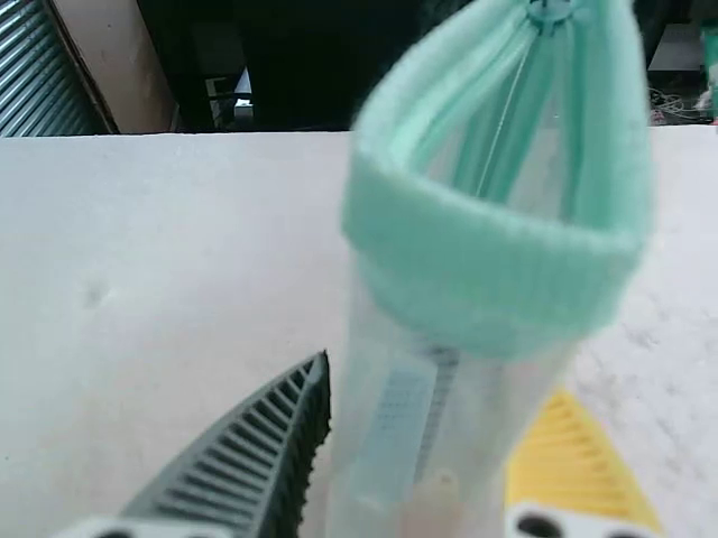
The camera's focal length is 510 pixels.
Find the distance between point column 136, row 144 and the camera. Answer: 44.1cm
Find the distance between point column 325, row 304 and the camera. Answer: 31.4cm
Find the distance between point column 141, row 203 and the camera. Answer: 38.3cm
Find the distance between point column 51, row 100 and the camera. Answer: 90.1cm
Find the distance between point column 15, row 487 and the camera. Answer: 23.0cm
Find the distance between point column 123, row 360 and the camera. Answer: 28.2cm
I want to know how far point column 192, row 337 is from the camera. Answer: 29.4cm
